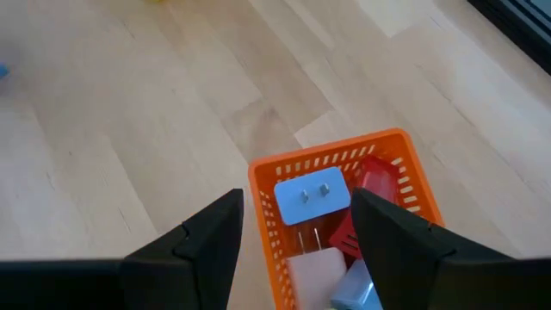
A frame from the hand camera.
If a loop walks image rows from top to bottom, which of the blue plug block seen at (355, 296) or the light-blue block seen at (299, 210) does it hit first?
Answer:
The light-blue block
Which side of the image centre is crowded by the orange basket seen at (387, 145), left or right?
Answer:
Right
